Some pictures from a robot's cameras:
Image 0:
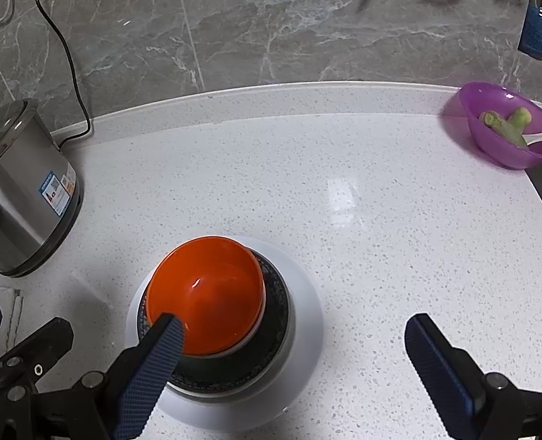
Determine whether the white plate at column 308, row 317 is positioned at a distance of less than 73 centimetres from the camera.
yes

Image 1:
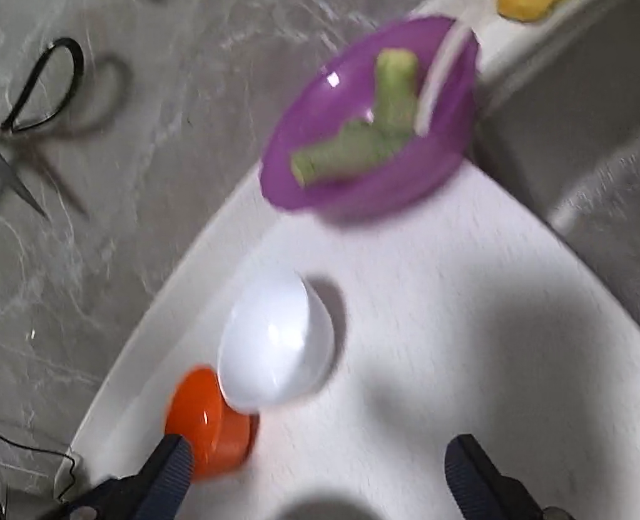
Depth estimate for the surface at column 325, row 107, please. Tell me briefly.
Roughly 37.7 centimetres from the viewpoint.

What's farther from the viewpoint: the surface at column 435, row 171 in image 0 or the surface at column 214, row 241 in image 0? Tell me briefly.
The surface at column 435, row 171 in image 0 is the farther one.

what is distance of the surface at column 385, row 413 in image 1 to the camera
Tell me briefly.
Its depth is about 22.6 centimetres.

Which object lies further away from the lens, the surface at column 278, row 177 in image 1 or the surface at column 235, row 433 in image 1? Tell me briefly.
It's the surface at column 278, row 177 in image 1.

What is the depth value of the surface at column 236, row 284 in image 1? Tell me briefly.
That's 44.6 centimetres.

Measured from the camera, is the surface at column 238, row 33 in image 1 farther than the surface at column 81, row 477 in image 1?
no

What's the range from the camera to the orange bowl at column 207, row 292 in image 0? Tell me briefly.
About 27.4 centimetres.

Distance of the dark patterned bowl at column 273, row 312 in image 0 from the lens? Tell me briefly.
I'd say 26.2 centimetres.

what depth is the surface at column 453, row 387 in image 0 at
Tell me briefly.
Approximately 6.7 centimetres.

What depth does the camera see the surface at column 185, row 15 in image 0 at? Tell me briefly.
38.7 centimetres, roughly.

